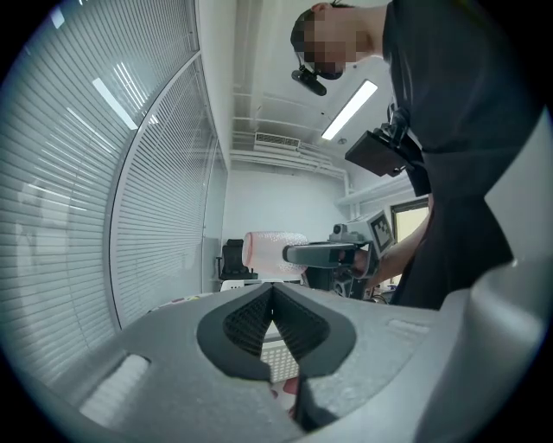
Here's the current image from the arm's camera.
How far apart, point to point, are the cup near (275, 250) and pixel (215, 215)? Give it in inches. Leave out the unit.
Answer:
76.2
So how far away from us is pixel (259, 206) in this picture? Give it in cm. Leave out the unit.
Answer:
287.9
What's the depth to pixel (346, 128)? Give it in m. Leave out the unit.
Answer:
2.247
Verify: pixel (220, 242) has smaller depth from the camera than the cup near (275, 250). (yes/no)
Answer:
No
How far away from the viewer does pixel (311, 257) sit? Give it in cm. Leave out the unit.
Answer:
18.6
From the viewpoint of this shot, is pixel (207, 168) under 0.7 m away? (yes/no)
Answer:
No
